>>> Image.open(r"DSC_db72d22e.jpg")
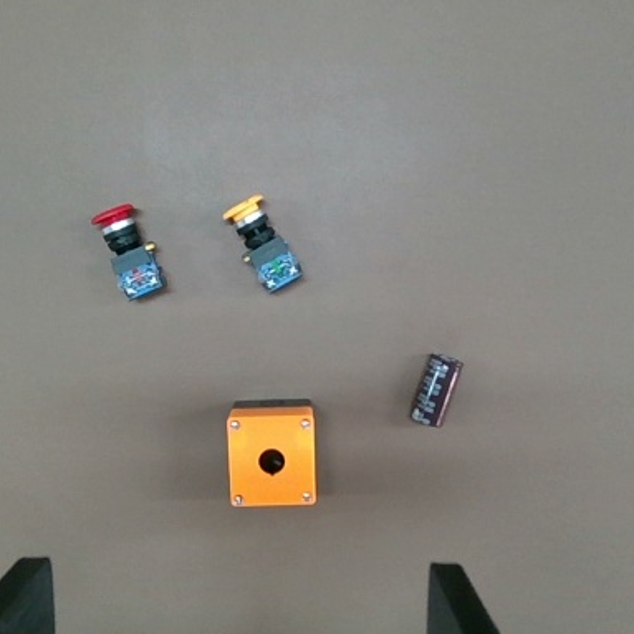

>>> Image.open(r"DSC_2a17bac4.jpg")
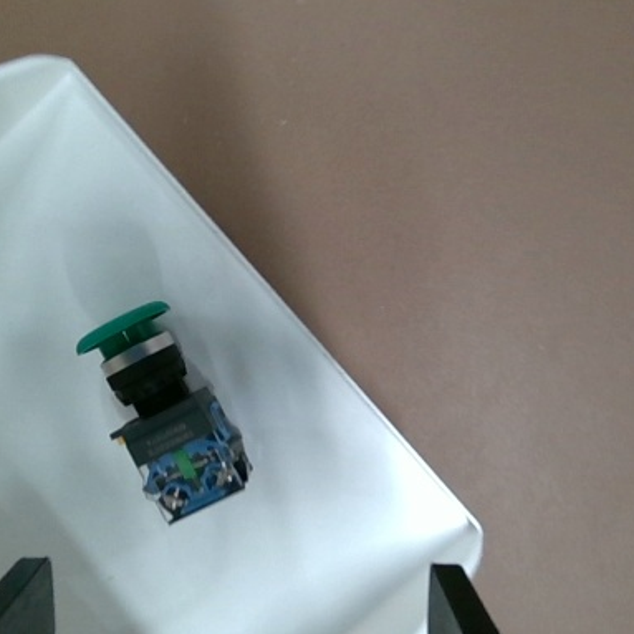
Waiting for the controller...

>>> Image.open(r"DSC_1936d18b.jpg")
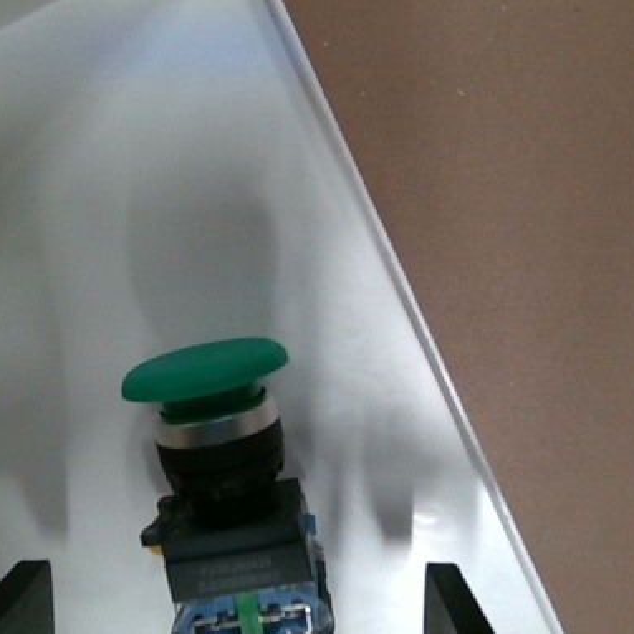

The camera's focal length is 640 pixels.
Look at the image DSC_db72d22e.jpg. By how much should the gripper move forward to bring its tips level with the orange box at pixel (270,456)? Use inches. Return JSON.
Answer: {"estimate_in": 14.6}
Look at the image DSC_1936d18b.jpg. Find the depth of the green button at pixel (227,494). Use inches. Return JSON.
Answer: {"estimate_in": 5.6}
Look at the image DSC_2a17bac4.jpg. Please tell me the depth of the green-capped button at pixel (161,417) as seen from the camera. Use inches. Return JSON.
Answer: {"estimate_in": 9.3}
